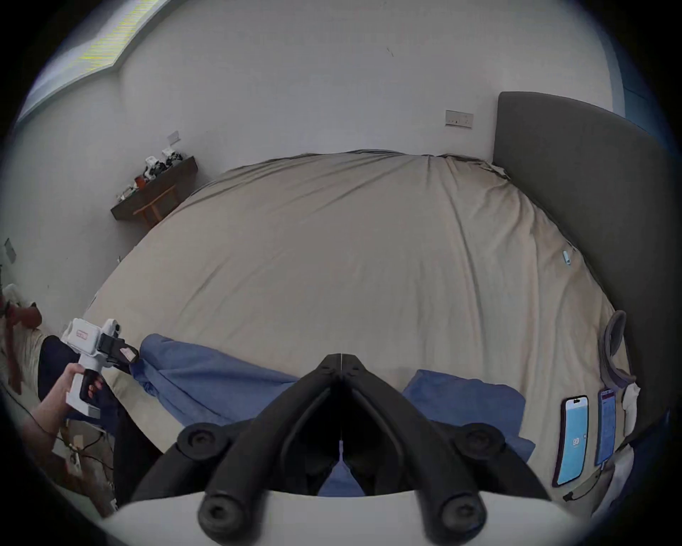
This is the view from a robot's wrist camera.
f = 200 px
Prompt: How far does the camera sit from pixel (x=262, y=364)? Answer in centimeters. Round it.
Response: Looks like 29 centimeters.

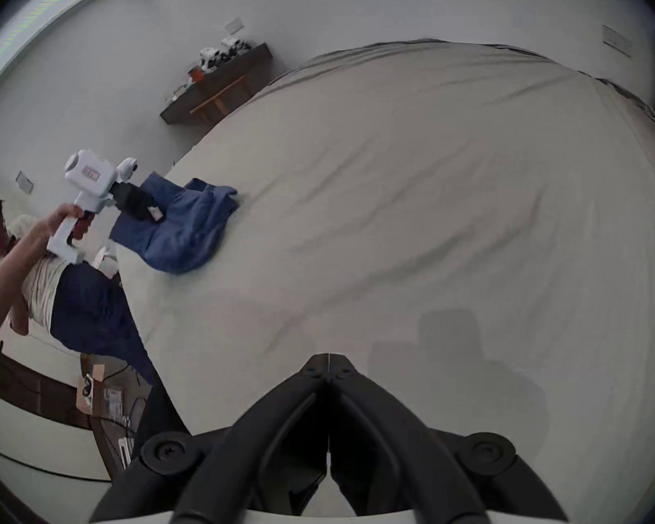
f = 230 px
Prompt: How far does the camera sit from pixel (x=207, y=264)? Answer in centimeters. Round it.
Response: Looks like 33 centimeters.

